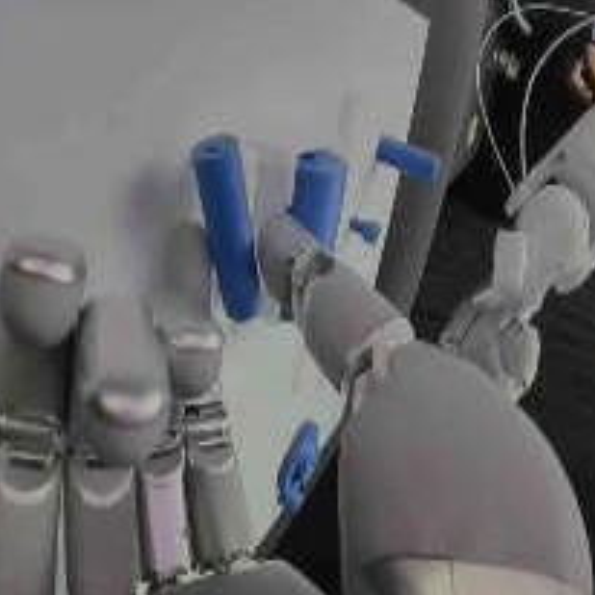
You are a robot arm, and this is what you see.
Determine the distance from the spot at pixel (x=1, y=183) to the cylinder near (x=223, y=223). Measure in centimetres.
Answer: approx 6.9cm
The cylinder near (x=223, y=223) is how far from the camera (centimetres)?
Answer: It's roughly 12.7cm from the lens.
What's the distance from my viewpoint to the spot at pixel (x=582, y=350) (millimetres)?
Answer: It's roughly 1638mm from the lens.
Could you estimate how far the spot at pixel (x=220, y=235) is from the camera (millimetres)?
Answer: The depth is 129mm.
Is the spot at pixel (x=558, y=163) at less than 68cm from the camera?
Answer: yes
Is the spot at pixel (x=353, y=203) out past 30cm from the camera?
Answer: no
